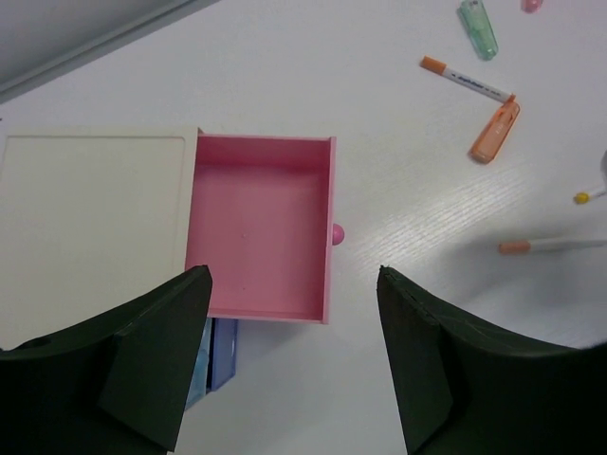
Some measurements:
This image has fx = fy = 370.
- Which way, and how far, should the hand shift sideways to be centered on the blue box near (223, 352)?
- 7.7 cm left.
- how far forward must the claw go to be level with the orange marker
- 28.8 cm in the pointing direction.
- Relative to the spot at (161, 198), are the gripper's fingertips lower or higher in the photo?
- In the photo, the gripper's fingertips appear lower than the spot at (161, 198).
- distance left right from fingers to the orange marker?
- Roughly 23.3 cm right.
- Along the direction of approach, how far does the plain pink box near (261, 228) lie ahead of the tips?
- 15.2 cm.
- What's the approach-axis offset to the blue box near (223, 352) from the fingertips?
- Roughly 6.4 cm ahead of the tips.
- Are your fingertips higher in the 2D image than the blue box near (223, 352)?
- Yes.
